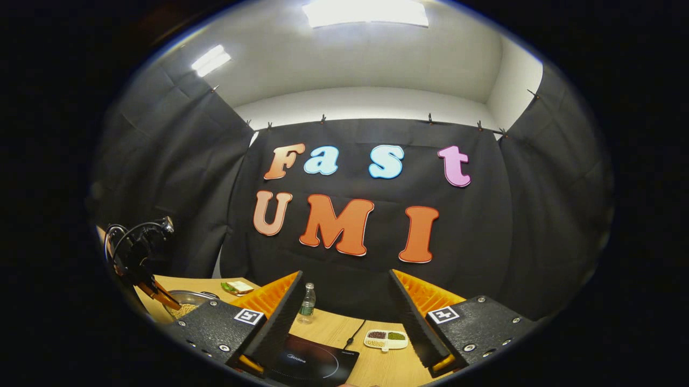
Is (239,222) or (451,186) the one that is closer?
(451,186)

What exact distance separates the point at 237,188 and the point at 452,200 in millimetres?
1214

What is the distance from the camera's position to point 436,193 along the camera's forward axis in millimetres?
684

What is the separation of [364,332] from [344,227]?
0.507 meters

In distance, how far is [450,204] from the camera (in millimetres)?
657

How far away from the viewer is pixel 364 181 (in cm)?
78.7

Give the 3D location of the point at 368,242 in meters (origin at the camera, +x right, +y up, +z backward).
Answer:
(0.113, -0.153, -0.723)

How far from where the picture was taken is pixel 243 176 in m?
1.030

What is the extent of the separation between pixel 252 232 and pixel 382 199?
753 mm

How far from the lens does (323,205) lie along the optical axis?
82.1 centimetres

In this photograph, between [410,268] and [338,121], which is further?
[338,121]

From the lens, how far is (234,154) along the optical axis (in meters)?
1.010

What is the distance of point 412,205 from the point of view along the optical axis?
0.702m

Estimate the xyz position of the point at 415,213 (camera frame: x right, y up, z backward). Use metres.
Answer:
(0.302, -0.015, -0.689)

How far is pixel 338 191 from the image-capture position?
2.674ft

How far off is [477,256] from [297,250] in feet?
2.724

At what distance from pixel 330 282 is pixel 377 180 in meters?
0.564

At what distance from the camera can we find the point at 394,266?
672mm

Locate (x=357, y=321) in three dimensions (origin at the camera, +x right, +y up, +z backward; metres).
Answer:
(0.064, -0.517, -0.591)

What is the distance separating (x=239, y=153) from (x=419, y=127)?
1164 millimetres
